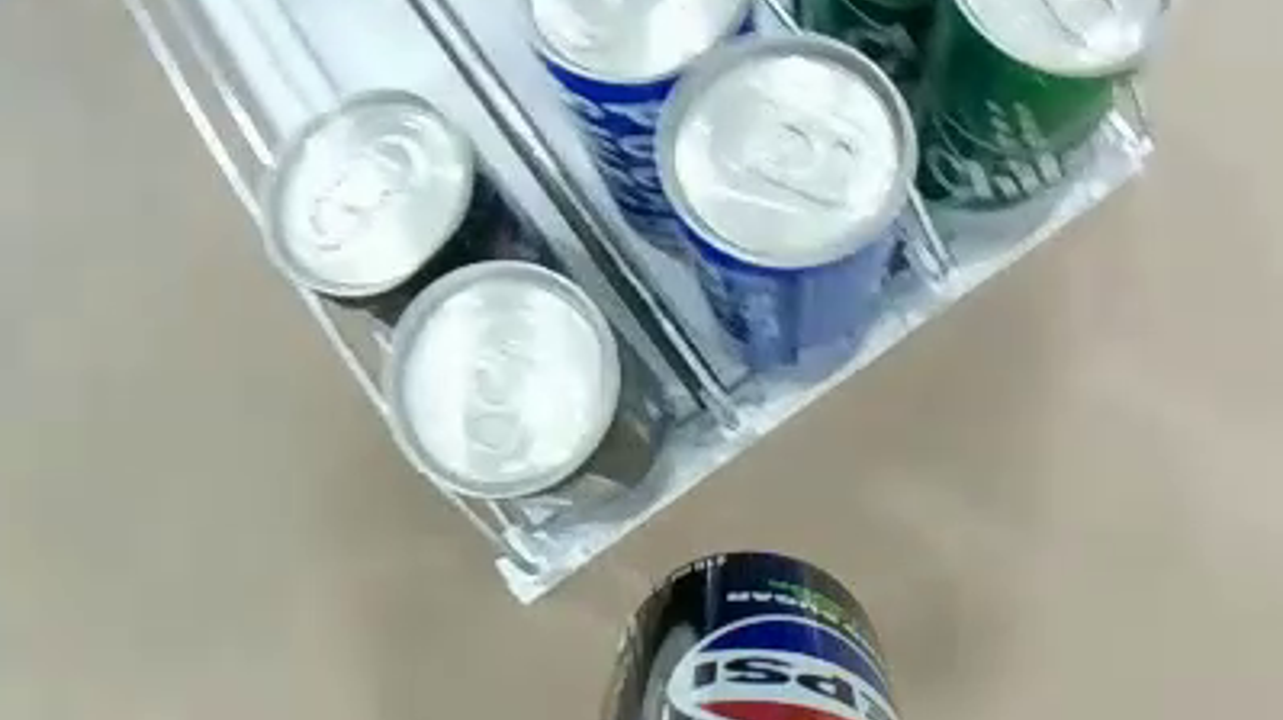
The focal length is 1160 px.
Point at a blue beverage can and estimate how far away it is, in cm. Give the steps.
Position in the image: (786, 130)
Opposite edges: (693, 241), (915, 155)
Size in pixels = sqrt((915 - 693)^2 + (241 - 155)^2) = 238 px
True size ≈ 4.9 cm
Distance from the camera = focal length * true size / size in pixels = 1160 * 4.9 / 238 = 23.9 cm
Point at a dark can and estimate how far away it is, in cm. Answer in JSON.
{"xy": [377, 204], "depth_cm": 24.9}
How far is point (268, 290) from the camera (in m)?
0.38
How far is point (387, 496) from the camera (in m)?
0.37
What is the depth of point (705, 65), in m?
0.23
